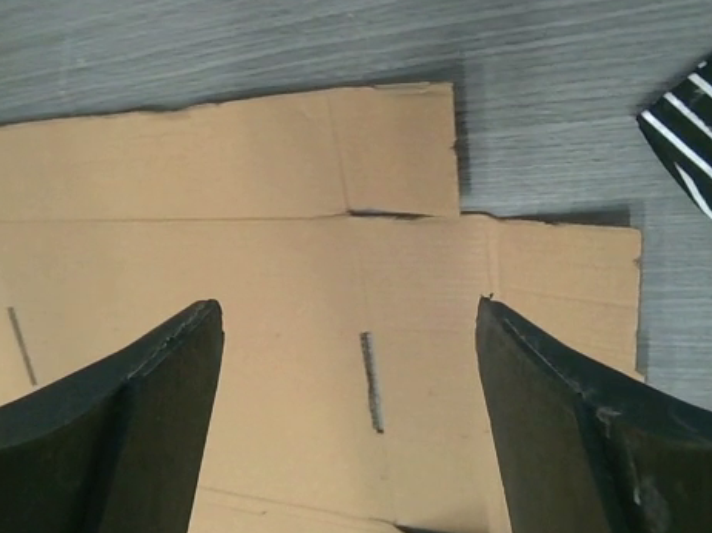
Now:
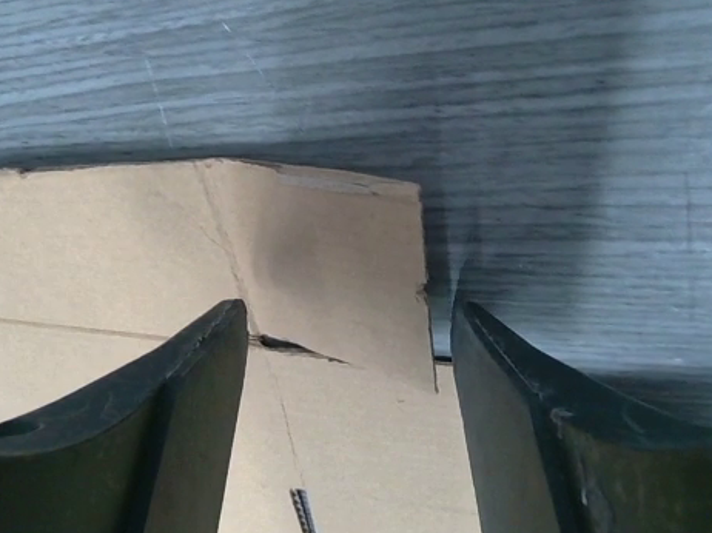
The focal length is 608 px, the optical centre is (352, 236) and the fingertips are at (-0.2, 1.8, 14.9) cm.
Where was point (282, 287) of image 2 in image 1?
[370, 167]
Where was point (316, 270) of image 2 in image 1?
[391, 154]
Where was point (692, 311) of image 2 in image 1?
[602, 163]
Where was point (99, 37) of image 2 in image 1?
[277, 24]
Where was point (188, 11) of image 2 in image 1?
[331, 7]
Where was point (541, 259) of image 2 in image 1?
[520, 138]
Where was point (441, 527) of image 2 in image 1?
[464, 349]
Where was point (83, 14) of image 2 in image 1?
[270, 11]
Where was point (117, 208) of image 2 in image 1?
[273, 124]
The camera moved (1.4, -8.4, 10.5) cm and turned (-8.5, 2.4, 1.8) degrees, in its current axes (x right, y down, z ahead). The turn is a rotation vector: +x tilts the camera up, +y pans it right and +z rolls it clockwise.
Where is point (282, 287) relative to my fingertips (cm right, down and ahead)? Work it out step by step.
Same point in image 1: (370, 167)
Lens distortion: small
Corrected for the turn = (370, 167) rotated by (8.5, -2.4, -1.8) degrees = (341, 73)
Shift in y = 73 - 287 = -214 px
Pixels from centre = 73 - 236 = -163 px
Depth = (focal length · move down - pixels from centre · move ahead) / shift = (608 · (-8.4) - (-163) · 10.5) / (-214) = (-5107.2 - (-1711.5)) / (-214) = -3395.7 / (-214) = 15.9 cm
Right of the camera = (x - centre x) · depth / focal length = (282 - 352) · 15.9 / 608 = -1.8 cm
Down from the camera = (y - centre y) · depth / focal length = (287 - 236) · 15.9 / 608 = 1.3 cm
From the fingertips = (right, down, depth) - fingertips = (-1.8, 1.3, 15.9) - (-0.2, 1.8, 14.9) = (-1.6, -0.5, 1.0) cm
Between the fingers? maybe
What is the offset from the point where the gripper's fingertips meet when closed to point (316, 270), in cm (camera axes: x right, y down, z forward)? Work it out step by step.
Same point in image 1: (391, 154)
Lens distortion: small
Corrected for the turn = (391, 154) rotated by (8.5, -2.4, -1.8) degrees = (362, 59)
Shift in y = 59 - 270 = -211 px
Pixels from centre = 59 - 236 = -177 px
Depth = (focal length · move down - pixels from centre · move ahead) / shift = (608 · (-8.4) - (-177) · 10.5) / (-211) = (-5107.2 - (-1858.5)) / (-211) = -3248.7 / (-211) = 15.4 cm
Right of the camera = (x - centre x) · depth / focal length = (316 - 352) · 15.4 / 608 = -0.9 cm
Down from the camera = (y - centre y) · depth / focal length = (270 - 236) · 15.4 / 608 = 0.9 cm
From the fingertips = (right, down, depth) - fingertips = (-0.9, 0.9, 15.4) - (-0.2, 1.8, 14.9) = (-0.7, -0.9, 0.5) cm
Between the fingers? maybe
